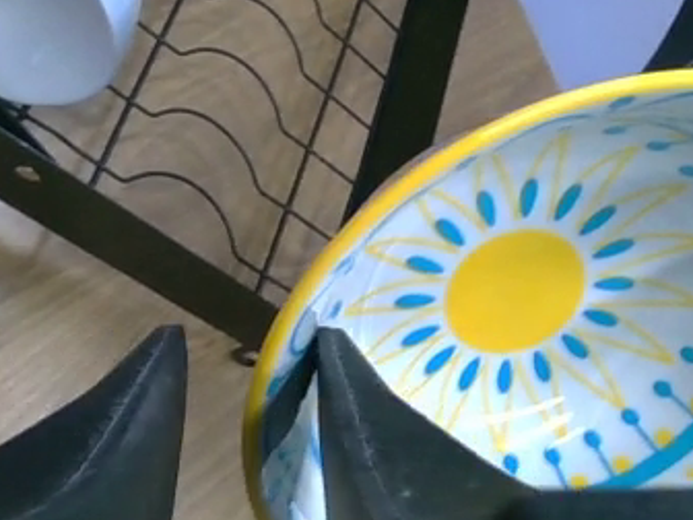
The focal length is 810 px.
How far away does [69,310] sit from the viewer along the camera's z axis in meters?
0.327

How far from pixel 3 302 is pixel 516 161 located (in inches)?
9.15

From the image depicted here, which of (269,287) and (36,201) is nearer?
(36,201)

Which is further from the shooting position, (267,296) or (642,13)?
(642,13)

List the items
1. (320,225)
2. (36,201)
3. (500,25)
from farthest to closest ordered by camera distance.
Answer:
(500,25), (320,225), (36,201)

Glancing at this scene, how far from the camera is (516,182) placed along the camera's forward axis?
0.506 ft

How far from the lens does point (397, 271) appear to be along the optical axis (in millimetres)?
162

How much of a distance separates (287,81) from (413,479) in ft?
1.209

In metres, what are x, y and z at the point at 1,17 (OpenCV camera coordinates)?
(-0.110, -0.077, 0.248)

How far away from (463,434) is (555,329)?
0.031 metres

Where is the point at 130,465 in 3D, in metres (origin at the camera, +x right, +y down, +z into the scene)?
(-0.026, 0.025, 0.097)

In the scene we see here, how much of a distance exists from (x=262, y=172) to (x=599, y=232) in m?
0.258

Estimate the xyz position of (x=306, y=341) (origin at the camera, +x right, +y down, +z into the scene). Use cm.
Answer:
(-0.7, 1.4, 13.8)

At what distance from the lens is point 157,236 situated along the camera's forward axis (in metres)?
0.280

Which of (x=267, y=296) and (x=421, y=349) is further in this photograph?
(x=267, y=296)

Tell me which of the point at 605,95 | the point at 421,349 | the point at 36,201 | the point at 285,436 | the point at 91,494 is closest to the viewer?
the point at 91,494

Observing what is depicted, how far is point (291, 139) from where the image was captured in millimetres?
420

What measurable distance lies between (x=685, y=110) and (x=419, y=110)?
0.291m

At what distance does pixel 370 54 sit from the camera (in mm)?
468

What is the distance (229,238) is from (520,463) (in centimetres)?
22.8

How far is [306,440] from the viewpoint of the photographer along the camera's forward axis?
0.152 m

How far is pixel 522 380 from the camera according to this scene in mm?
182

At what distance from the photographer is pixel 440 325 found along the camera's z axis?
0.174 m
